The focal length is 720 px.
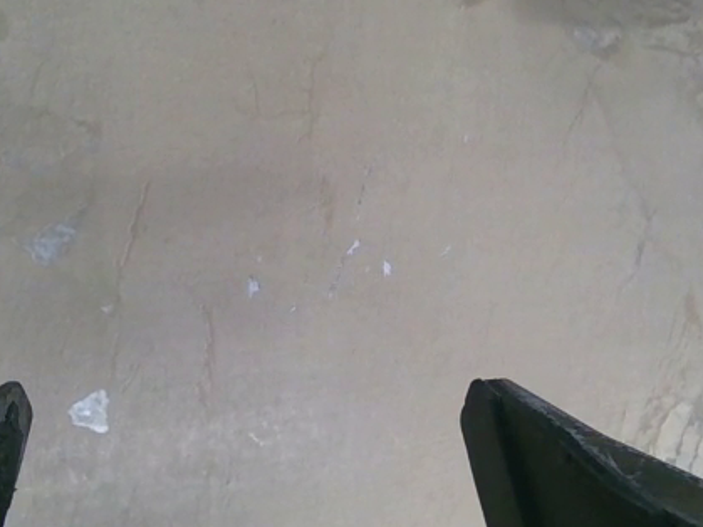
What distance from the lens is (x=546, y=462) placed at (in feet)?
0.392

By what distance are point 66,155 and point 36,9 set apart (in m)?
0.054

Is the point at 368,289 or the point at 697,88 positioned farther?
the point at 697,88

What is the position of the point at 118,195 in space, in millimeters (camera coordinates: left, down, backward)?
(93, -27, -281)

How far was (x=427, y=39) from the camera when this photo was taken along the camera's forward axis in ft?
1.172

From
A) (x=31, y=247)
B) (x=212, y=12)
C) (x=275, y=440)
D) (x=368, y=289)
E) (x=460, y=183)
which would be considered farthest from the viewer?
(x=460, y=183)

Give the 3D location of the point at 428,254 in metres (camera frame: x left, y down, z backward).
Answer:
(-0.038, -0.004, -0.365)

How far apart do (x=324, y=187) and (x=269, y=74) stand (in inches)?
2.19

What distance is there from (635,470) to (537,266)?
0.315m

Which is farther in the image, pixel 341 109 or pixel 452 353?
pixel 452 353

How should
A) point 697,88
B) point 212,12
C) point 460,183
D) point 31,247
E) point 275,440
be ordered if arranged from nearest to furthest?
point 31,247 < point 212,12 < point 275,440 < point 460,183 < point 697,88

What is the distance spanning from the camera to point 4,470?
0.425 feet

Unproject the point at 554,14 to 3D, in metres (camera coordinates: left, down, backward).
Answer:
(-0.110, -0.135, -0.403)

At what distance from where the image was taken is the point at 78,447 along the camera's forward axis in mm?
277

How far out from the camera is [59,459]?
0.273m

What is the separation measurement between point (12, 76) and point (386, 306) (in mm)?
193

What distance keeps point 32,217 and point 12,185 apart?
0.045 feet

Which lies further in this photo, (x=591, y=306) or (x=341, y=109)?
(x=591, y=306)

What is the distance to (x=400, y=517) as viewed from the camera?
365mm

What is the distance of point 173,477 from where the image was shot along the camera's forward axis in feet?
0.981

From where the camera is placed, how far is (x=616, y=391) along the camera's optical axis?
1.473ft

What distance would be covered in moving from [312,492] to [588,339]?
19.3 cm

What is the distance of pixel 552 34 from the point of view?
0.403 m
